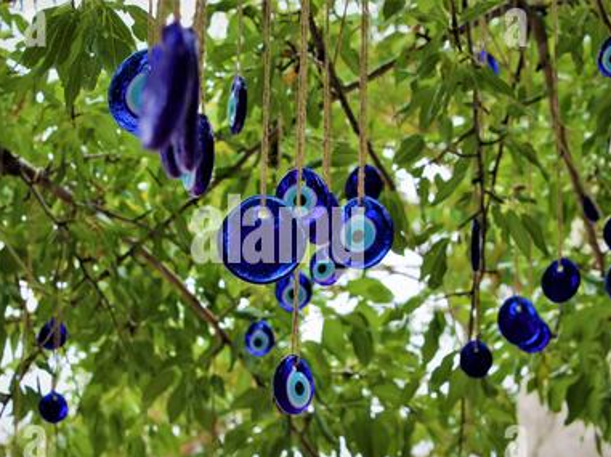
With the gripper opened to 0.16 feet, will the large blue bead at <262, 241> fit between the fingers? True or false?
False
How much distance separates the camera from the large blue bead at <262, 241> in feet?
4.4 feet
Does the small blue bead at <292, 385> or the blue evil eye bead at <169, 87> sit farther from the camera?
The small blue bead
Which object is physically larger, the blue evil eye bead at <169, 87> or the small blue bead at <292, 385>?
The blue evil eye bead
